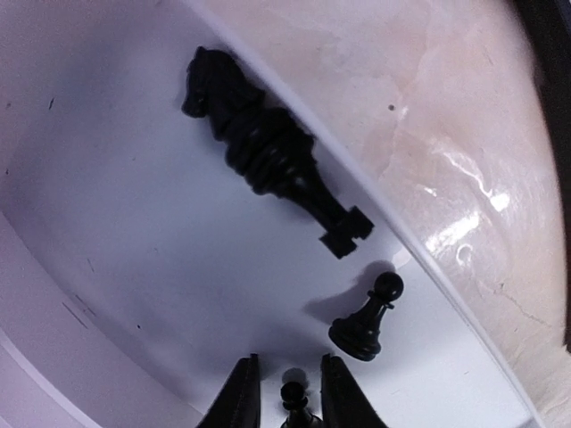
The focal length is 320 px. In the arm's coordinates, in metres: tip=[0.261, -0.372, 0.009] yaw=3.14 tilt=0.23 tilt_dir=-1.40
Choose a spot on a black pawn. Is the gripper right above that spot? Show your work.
Black pawn: at (294, 412)
Where the gripper would land: (290, 367)
Offset right in the picture ≈ 0.001 m
Offset up in the picture ≈ -0.018 m
Picture right, in the arm's axes = (cos(yaw), sin(yaw)) = (cos(3.14), sin(3.14)) = (-1.000, 0.002)
Picture up, in the arm's axes = (-sin(yaw), cos(yaw)) = (-0.002, -1.000)
Move = offset right × picture right + offset up × picture up = 0.001 × (-1.000, 0.002) + (-0.018) × (-0.002, -1.000) = (-0.001, 0.018) m
New position = tip + move = (0.261, -0.372) + (-0.001, 0.018) = (0.260, -0.354) m
Length of the move = √((-0.001)² + 0.018²) = 0.018 m
Lined up (within 0.02 m)? 0.018 < 0.02, so yes
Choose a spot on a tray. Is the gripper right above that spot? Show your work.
Tray: at (107, 267)
Where the gripper would land: (290, 367)
Offset right in the picture ≈ -0.058 m
Offset up in the picture ≈ 0.036 m
Picture right, in the arm's axes = (cos(yaw), sin(yaw)) = (cos(3.14), sin(3.14)) = (-1.000, 0.002)
Picture up, in the arm's axes = (-sin(yaw), cos(yaw)) = (-0.002, -1.000)
Move = offset right × picture right + offset up × picture up = -0.058 × (-1.000, 0.002) + 0.036 × (-0.002, -1.000) = (0.058, -0.036) m
New position = tip + move = (0.261, -0.372) + (0.058, -0.036) = (0.319, -0.408) m
Length of the move = √(0.058² + (-0.036)²) = 0.068 m
Lined up (within 0.02 m)? 0.068 ≥ 0.02, so no
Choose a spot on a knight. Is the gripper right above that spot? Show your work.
Knight: at (213, 85)
Where the gripper would land: (290, 367)
Offset right in the picture ≈ -0.015 m
Offset up in the picture ≈ 0.085 m
Picture right, in the arm's axes = (cos(yaw), sin(yaw)) = (cos(3.14), sin(3.14)) = (-1.000, 0.002)
Picture up, in the arm's axes = (-sin(yaw), cos(yaw)) = (-0.002, -1.000)
Move = offset right × picture right + offset up × picture up = -0.015 × (-1.000, 0.002) + 0.085 × (-0.002, -1.000) = (0.015, -0.085) m
New position = tip + move = (0.261, -0.372) + (0.015, -0.085) = (0.276, -0.457) m
Length of the move = √(0.015² + (-0.085)²) = 0.086 m
Lined up (within 0.02 m)? 0.086 ≥ 0.02, so no
